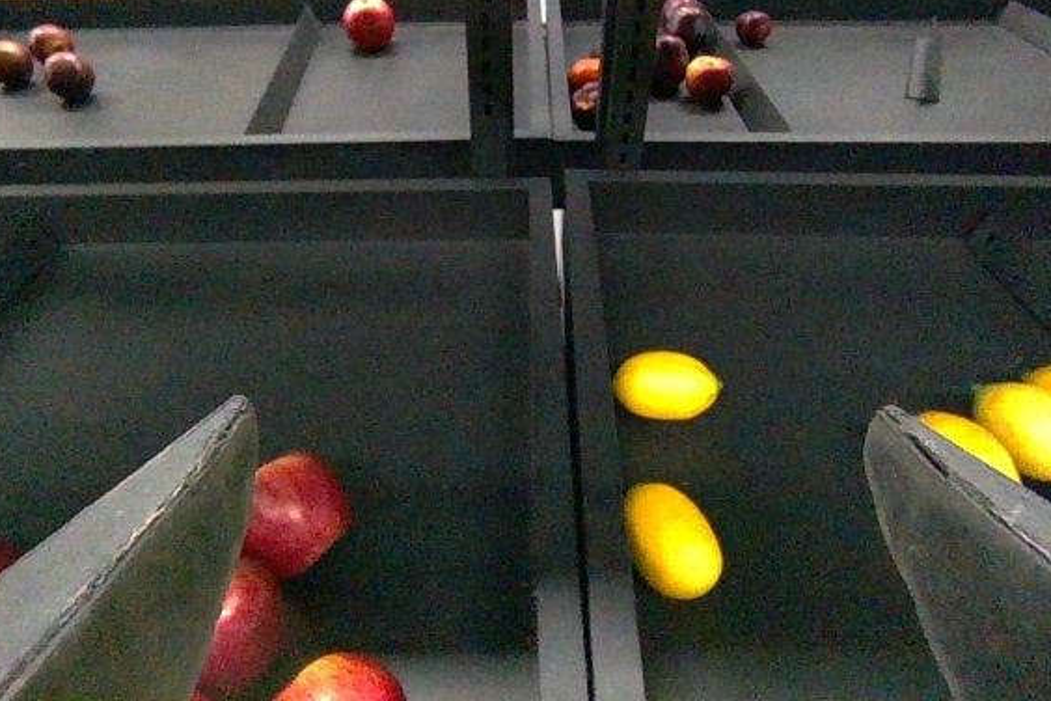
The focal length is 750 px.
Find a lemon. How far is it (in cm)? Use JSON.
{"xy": [671, 534], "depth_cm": 49.2}
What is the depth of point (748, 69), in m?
1.226
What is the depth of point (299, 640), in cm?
47.3
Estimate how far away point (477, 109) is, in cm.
85.0
